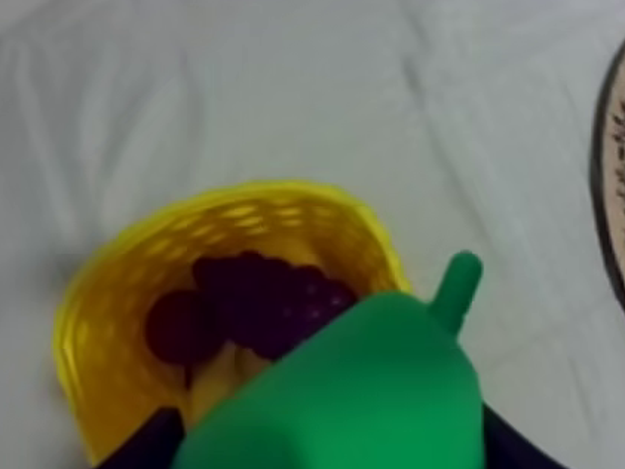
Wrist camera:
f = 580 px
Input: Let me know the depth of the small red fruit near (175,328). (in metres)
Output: 0.347 m
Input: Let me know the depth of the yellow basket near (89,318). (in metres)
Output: 0.300 m
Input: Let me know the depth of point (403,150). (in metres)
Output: 0.373 m
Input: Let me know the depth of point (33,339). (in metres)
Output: 0.410 m
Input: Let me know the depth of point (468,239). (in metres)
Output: 0.366 m
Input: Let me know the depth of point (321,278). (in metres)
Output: 0.342 m
